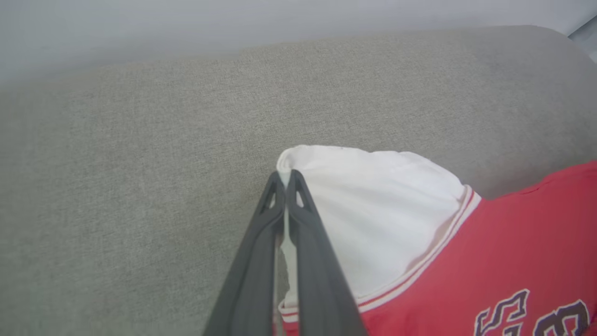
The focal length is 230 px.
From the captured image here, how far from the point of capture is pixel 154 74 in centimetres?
25.3

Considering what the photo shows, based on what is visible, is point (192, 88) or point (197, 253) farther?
point (192, 88)

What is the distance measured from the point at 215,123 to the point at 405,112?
211 mm

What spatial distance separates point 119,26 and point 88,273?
0.355 m

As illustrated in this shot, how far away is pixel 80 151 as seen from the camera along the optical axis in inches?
8.00

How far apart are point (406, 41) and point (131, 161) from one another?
377mm

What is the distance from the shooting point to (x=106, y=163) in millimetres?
201

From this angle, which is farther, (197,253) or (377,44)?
(377,44)

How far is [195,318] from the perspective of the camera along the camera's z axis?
164 millimetres

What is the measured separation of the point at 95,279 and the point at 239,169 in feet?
0.447

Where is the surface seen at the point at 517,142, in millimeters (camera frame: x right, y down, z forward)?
(271, -23, 273)

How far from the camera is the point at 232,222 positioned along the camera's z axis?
0.630 feet

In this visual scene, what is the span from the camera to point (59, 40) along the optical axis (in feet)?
1.060

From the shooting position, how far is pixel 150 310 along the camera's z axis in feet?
0.531

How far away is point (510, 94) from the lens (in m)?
0.309

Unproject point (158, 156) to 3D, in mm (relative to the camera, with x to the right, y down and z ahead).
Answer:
(-127, -4, 208)

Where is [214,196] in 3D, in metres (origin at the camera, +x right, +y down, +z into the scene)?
(-0.072, 0.031, 0.199)

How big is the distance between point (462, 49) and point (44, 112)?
53.8 cm

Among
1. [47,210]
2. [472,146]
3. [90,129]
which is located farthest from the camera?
[472,146]

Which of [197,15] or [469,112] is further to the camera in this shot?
[197,15]

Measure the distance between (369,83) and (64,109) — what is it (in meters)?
0.333

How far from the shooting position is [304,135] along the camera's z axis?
234 millimetres

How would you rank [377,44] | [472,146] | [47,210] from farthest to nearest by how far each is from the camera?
1. [377,44]
2. [472,146]
3. [47,210]
